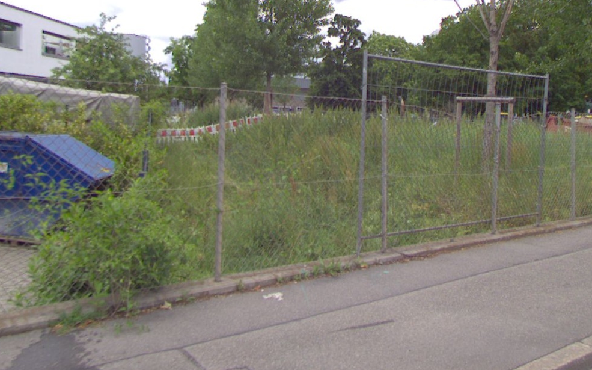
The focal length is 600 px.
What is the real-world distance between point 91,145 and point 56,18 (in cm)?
2839

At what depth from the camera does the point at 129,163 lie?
40.2 feet

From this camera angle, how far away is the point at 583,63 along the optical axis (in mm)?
15547

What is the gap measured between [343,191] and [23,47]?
2937cm

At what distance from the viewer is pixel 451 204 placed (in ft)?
33.8

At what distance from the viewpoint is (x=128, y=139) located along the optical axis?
14798mm

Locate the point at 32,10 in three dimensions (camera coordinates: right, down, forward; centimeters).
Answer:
(-1587, -1009, 3498)

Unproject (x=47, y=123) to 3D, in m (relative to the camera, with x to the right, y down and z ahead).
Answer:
(-6.59, -1.57, 15.70)

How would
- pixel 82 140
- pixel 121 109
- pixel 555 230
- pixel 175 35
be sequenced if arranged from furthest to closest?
1. pixel 175 35
2. pixel 121 109
3. pixel 82 140
4. pixel 555 230

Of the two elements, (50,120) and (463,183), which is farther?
(50,120)

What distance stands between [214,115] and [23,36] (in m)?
14.5

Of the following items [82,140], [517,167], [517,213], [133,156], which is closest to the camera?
[517,213]

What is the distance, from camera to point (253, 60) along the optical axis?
24.8 m

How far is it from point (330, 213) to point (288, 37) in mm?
16440

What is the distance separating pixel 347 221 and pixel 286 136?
18.8 ft

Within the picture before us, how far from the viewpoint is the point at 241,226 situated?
11.2m

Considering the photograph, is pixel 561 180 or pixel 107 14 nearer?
pixel 561 180

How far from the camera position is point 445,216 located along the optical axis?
10.0m

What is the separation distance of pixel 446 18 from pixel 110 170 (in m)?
54.4

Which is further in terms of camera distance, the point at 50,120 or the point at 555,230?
the point at 50,120

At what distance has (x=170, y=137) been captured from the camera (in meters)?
22.3

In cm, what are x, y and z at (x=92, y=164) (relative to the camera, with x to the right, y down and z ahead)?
(-432, -43, 1261)

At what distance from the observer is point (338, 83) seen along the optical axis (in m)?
62.3
